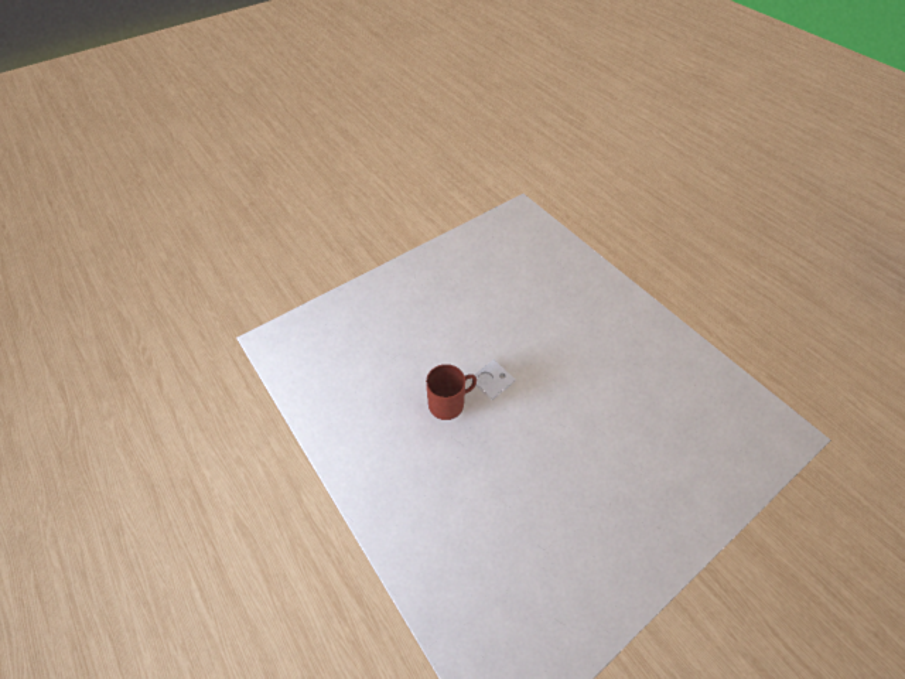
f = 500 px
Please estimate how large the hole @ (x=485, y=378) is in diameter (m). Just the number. 0.04
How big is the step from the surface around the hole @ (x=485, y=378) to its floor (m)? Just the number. 0.01
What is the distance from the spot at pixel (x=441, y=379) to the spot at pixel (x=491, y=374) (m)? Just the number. 0.12
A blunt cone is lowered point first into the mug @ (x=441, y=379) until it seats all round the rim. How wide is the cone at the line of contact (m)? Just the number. 0.08
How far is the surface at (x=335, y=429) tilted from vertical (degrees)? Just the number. 90
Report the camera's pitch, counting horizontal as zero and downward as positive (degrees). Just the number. 55
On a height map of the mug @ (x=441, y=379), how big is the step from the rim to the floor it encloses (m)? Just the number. 0.10
